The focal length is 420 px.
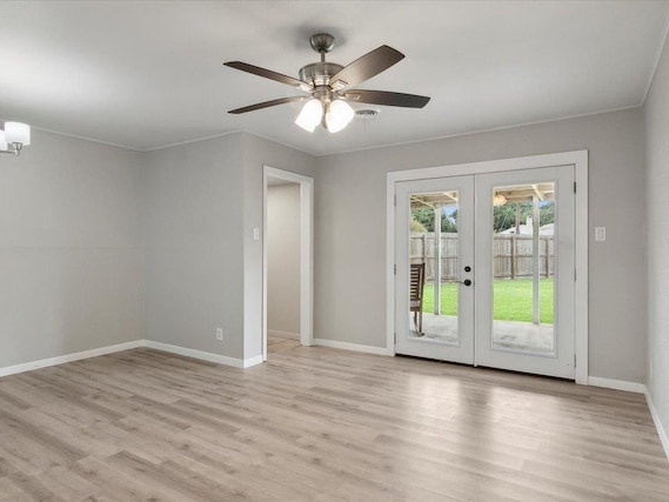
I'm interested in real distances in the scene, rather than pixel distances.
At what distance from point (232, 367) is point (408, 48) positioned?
3.54 metres

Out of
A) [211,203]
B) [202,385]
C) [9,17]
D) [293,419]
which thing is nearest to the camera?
[9,17]

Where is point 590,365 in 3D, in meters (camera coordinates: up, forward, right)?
(-1.07, 3.98, 2.41)

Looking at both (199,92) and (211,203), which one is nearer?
(199,92)

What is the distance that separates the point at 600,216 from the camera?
12.9 feet

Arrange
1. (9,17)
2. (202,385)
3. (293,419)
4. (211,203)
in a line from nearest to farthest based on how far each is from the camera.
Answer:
(9,17) < (293,419) < (202,385) < (211,203)

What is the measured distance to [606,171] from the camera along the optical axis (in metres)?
3.91

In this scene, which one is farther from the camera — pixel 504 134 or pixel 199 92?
pixel 504 134

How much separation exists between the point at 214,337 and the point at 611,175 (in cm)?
435

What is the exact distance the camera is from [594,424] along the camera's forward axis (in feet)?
10.1

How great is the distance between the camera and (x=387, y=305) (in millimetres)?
5060

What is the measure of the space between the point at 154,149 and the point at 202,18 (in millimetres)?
3429

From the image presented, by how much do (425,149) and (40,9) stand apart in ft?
12.2

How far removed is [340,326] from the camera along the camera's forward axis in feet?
17.8

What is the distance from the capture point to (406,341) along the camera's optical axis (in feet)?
16.2

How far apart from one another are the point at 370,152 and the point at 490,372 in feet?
9.42

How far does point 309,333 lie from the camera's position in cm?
554

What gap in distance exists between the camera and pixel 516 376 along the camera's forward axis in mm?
4234

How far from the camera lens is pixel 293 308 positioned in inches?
240

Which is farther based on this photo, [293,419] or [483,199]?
[483,199]

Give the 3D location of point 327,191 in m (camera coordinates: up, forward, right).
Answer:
(0.79, 5.53, -0.10)

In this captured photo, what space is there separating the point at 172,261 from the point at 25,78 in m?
2.53

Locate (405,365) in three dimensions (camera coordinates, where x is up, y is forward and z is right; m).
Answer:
(-1.27, 4.66, 0.78)
